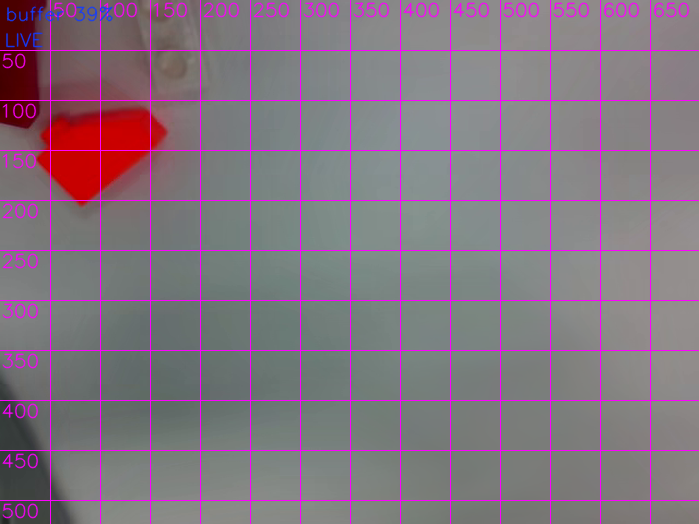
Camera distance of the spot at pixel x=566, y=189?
0.229 m

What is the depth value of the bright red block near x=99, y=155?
0.207 m

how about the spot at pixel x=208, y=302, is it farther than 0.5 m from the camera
no

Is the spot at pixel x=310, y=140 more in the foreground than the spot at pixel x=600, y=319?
yes

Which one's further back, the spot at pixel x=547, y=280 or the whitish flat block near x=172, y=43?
the spot at pixel x=547, y=280

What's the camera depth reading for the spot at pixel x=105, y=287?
0.237 m

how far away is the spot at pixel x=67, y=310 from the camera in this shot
0.240 m

